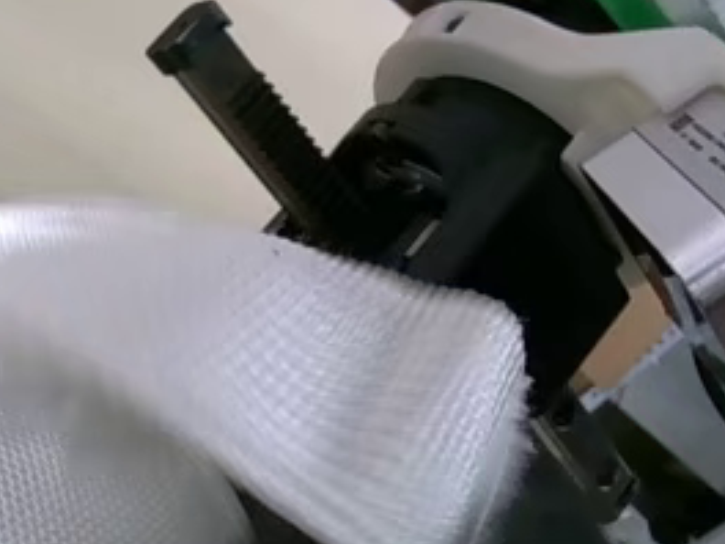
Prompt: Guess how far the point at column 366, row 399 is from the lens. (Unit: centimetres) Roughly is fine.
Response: 7

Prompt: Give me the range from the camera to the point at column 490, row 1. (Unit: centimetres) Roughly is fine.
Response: 19

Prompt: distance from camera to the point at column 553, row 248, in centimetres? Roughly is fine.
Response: 17

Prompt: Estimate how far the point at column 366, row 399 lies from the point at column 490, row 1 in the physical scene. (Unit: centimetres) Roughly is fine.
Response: 14

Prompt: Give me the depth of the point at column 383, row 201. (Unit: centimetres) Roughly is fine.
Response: 19

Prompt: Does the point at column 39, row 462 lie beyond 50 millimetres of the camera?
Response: yes

